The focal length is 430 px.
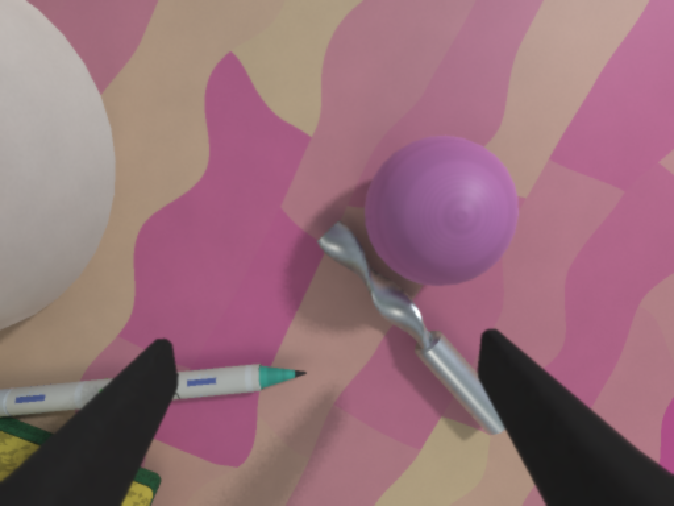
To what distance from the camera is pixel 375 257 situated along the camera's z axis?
0.448 ft

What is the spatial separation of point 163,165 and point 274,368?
2.82 inches

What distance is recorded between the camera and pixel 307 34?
0.127m

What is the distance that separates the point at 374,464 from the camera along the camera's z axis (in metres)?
0.146

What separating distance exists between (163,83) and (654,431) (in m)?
0.198

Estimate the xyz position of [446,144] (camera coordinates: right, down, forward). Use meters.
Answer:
(0.026, -0.026, 0.102)

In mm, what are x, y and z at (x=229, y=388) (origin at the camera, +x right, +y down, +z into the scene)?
(-33, 42, 132)

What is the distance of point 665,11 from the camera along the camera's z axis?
0.425 feet

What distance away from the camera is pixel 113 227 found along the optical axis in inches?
5.22

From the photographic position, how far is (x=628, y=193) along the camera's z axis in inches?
5.38

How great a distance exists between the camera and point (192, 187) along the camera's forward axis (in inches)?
5.19

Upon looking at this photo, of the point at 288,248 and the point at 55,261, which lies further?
the point at 288,248

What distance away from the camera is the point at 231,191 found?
13.2 cm

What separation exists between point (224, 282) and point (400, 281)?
0.057 meters

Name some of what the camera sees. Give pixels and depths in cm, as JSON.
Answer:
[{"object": "pen", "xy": [187, 388], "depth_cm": 13.2}, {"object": "ball", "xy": [441, 211], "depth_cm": 9.6}]

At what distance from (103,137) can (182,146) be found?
0.071 ft

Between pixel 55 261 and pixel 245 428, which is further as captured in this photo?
pixel 245 428
